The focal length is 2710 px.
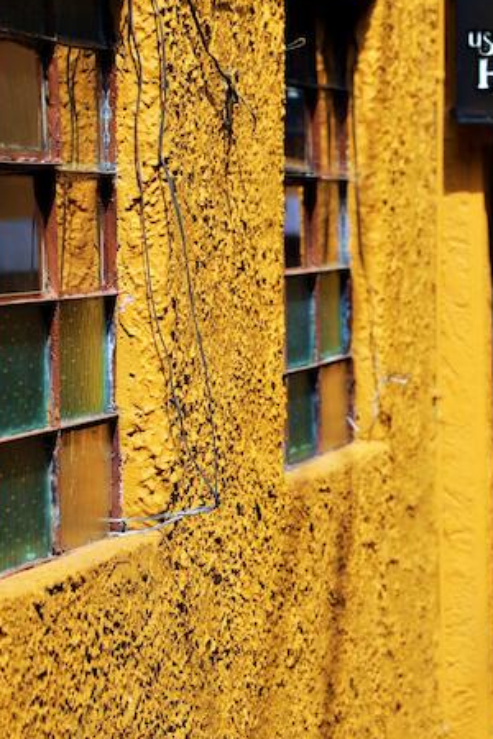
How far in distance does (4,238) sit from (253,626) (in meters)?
1.80

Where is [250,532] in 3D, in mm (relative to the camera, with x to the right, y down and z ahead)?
(10, 409, 6772)

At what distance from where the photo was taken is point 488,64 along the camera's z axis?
906 centimetres

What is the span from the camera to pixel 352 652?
7.85 m

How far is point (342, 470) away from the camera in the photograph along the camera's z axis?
25.7 feet

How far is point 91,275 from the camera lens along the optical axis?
5.81 m

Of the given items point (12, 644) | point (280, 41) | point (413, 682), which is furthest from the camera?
point (413, 682)

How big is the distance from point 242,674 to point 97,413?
3.45ft

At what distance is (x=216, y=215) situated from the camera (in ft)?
21.3

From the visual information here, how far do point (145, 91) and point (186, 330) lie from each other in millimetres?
577

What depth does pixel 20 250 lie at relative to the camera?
17.6 feet

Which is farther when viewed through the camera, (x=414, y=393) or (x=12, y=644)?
(x=414, y=393)

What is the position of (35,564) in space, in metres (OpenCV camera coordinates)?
(-0.42, 0.39, 5.38)

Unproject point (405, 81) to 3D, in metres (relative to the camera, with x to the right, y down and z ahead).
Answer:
(0.51, -0.93, 8.78)

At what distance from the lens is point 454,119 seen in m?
9.24

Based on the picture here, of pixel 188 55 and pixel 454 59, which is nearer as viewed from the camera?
pixel 188 55

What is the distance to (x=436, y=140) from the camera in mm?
9231

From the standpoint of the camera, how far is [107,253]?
591 cm

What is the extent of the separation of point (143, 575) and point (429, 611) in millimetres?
3345

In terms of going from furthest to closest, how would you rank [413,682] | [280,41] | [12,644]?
[413,682] → [280,41] → [12,644]

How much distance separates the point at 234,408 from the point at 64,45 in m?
1.30

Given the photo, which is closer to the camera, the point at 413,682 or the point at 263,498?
the point at 263,498

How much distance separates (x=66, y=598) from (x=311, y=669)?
2192 millimetres
